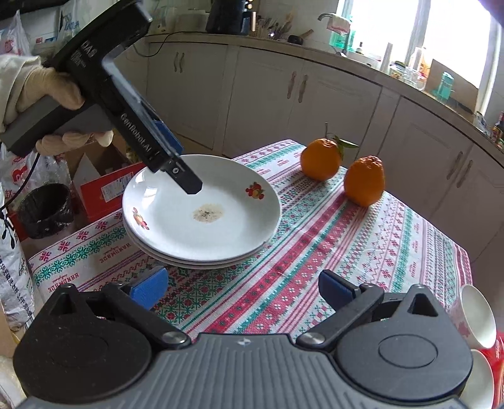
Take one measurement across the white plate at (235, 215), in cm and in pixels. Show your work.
True size ≈ 17.8 cm
Edges: (122, 205), (281, 211)
Size in pixels = √((281 - 122)² + (211 - 205)²) = 159 px
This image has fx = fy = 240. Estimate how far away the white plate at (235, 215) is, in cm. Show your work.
Depth = focal length · true size / size in pixels = 240 · 17.8 / 159 = 26.9 cm
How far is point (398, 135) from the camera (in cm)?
80.5
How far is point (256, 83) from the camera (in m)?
1.084
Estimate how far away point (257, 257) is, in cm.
27.3
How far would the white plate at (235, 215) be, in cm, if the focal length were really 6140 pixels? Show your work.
Depth = focal length · true size / size in pixels = 6140 · 17.8 / 159 = 687.4 cm
